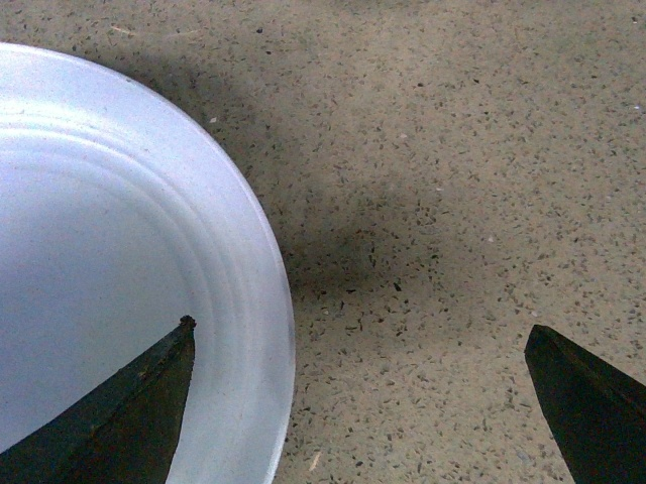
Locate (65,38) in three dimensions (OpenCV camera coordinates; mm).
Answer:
(-120, -97, 184)

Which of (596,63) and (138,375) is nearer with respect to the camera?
(138,375)

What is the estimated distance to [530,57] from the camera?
21.4 cm

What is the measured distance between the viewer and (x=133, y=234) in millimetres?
156

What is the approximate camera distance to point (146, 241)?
0.16 meters

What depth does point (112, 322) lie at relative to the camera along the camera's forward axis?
14.9 cm

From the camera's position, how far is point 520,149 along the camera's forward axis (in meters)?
0.20

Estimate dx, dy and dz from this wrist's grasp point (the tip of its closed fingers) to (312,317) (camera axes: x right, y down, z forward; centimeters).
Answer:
(-1.2, 0.6, 6.6)

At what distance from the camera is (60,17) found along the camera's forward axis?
7.34 inches

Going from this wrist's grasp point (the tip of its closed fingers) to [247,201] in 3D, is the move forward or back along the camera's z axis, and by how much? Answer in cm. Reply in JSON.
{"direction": "forward", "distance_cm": 4.0}

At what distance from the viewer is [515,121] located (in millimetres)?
202

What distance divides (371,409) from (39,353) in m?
0.12

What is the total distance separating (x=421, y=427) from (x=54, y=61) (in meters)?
0.20

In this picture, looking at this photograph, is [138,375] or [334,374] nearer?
[138,375]

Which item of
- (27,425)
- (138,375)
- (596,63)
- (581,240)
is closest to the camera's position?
(138,375)

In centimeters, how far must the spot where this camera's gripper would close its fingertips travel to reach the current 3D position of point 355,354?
6.8

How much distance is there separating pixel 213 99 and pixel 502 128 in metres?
0.14

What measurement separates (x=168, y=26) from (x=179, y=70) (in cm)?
2.5

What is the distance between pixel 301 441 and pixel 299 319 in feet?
0.15

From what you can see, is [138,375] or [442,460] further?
[442,460]

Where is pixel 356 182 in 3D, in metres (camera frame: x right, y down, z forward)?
(0.015, -0.030, 0.186)

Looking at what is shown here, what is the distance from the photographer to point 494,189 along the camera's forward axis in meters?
0.19

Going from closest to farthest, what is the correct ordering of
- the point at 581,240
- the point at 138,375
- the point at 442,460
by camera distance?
the point at 138,375
the point at 442,460
the point at 581,240

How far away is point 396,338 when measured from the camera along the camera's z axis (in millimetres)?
168

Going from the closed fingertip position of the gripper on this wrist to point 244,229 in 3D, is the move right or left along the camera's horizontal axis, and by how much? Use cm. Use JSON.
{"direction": "left", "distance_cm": 3.6}

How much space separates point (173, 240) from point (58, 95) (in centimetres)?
6.7

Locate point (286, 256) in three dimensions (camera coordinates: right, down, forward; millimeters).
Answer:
(-16, 4, 172)
